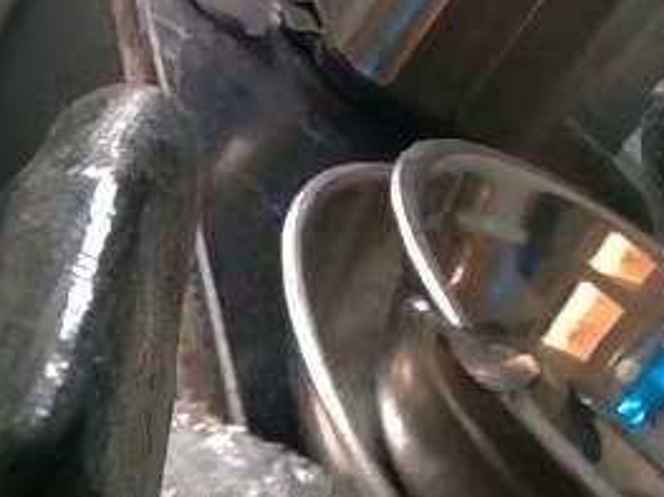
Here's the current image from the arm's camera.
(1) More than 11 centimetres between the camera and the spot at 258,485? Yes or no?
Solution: yes
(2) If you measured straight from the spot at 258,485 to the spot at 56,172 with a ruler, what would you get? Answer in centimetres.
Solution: It's about 7.3 centimetres.
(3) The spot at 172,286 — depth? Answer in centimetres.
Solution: Roughly 7.7 centimetres.
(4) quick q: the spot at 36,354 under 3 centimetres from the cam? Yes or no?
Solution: no
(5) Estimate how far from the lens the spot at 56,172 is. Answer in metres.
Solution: The spot at 56,172 sits about 0.075 metres away.
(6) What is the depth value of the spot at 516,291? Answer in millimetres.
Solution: The camera is 247 millimetres from the spot at 516,291.
